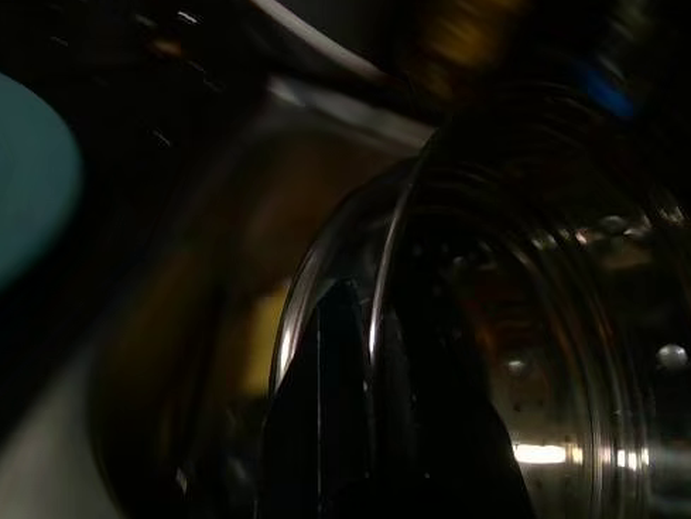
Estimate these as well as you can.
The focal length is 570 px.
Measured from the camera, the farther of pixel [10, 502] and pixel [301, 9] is pixel [301, 9].
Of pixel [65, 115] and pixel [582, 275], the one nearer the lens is pixel [582, 275].
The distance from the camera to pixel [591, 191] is 19.4 centimetres.
